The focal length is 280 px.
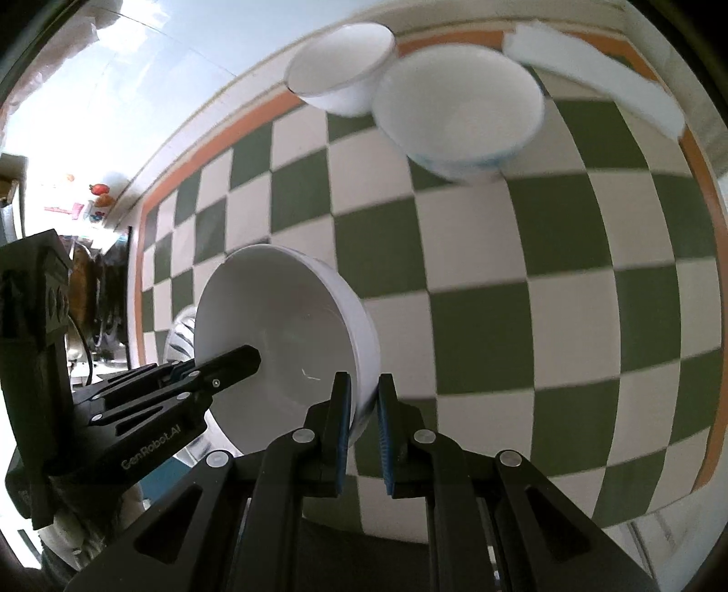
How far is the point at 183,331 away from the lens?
0.279m

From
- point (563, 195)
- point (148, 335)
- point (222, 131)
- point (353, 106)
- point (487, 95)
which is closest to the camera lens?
point (487, 95)

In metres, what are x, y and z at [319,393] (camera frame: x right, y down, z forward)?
(-0.026, 0.050, 0.161)

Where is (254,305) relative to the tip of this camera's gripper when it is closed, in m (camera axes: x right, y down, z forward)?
(-0.063, -0.038, 0.024)

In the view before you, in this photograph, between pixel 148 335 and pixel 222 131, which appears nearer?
pixel 222 131

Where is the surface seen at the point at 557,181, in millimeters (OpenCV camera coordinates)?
(150, -98, 162)

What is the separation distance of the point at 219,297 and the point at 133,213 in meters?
0.630

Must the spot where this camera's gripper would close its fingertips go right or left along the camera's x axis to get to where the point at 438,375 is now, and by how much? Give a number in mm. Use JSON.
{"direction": "right", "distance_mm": 55}

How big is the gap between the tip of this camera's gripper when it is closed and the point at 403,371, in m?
0.090

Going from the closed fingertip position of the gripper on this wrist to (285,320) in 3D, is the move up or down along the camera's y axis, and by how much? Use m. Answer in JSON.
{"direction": "up", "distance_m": 0.030}

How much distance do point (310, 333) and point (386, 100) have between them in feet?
0.550

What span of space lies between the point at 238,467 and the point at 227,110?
0.458 metres

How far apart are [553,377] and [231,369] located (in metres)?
0.214

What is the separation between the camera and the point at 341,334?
0.494ft

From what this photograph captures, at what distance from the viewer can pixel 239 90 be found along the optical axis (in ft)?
0.913

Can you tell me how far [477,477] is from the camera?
2.46 inches

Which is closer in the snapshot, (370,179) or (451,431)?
(451,431)

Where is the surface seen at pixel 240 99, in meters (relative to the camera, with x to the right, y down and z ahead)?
(-0.180, -0.307, 0.295)

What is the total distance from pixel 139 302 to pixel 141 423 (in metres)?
0.475

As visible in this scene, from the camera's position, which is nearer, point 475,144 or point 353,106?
point 475,144

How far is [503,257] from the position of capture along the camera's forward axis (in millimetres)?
183

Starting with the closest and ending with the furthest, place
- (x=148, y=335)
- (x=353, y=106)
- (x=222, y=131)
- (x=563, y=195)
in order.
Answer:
(x=563, y=195) → (x=353, y=106) → (x=222, y=131) → (x=148, y=335)

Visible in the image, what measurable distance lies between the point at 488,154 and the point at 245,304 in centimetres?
16.4

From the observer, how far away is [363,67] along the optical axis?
195mm

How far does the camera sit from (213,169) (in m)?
0.328

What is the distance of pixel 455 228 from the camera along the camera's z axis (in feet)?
0.649

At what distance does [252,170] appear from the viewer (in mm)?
290
